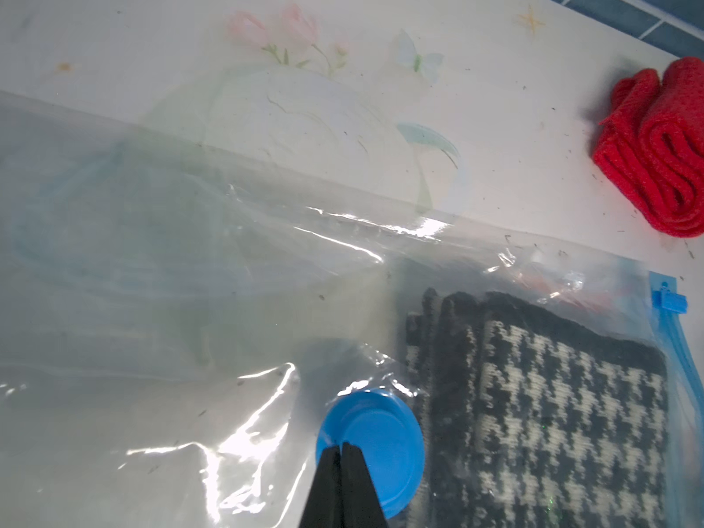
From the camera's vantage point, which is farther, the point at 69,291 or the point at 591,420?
the point at 591,420

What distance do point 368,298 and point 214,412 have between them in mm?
103

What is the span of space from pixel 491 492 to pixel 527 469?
0.090ft

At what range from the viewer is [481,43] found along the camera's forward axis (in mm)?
264

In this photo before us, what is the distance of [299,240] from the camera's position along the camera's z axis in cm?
18.0

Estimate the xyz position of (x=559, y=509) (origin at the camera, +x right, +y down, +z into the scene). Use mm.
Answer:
(116, 128, 164)

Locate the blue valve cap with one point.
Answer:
(383,438)

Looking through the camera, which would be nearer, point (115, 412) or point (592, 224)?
point (115, 412)

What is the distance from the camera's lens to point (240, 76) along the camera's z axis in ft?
0.62

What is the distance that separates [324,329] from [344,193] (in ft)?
0.27

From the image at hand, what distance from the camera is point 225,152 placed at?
17.6cm

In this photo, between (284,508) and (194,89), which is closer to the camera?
(284,508)

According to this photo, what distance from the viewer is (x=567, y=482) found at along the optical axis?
170mm

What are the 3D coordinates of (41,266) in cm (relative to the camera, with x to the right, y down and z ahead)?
(-15.0, 0.1, 13.8)

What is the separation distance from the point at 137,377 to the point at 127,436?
0.03 meters

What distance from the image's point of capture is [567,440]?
174 millimetres

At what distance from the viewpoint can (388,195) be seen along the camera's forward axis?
20.5 centimetres

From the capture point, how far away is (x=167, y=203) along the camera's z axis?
6.32 inches
